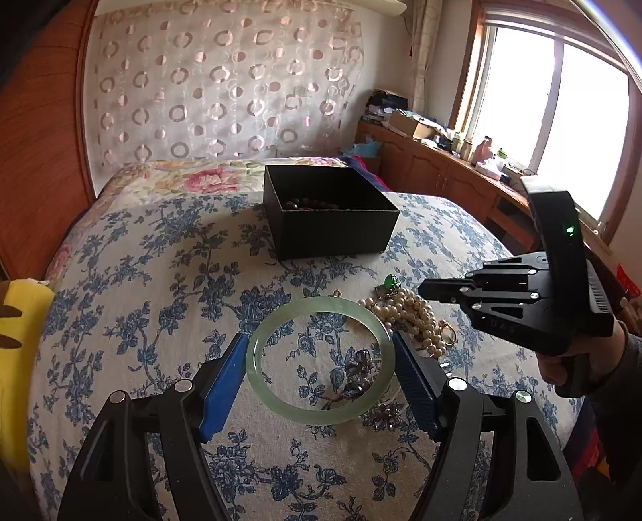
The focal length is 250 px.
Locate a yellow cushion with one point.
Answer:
(20,361)

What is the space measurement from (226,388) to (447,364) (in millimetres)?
181

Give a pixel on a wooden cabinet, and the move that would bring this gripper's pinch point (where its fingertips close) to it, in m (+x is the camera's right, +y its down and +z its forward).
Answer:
[441, 168], offset (0.787, -0.708, 1.231)

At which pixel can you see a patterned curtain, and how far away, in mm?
[225, 80], 1367 mm

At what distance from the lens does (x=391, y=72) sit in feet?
5.586

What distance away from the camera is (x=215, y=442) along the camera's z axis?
0.115m

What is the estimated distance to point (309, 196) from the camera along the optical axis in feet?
1.088

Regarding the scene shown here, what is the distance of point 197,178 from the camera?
3.373 ft

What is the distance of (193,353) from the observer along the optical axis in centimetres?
15.8

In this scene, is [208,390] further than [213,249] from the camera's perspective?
No

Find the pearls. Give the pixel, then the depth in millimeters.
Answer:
[409,315], 206 millimeters

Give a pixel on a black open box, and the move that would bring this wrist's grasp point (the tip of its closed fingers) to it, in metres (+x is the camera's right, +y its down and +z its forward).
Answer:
(329, 213), offset (0.009, -0.090, 0.094)

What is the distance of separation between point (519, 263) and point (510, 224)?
46.81 inches

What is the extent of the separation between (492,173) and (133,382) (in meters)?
1.684

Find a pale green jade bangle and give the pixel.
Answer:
(321, 415)

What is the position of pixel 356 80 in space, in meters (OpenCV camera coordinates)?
(0.316, -1.712, 1.694)

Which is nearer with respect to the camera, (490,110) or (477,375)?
(477,375)

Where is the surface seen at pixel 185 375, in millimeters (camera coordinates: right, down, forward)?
(-95, 72, 144)

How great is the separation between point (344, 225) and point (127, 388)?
0.780 ft

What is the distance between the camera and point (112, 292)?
177 millimetres

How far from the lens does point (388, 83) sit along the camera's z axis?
1.788m

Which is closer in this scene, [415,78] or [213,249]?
[213,249]

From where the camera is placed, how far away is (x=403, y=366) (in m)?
0.096
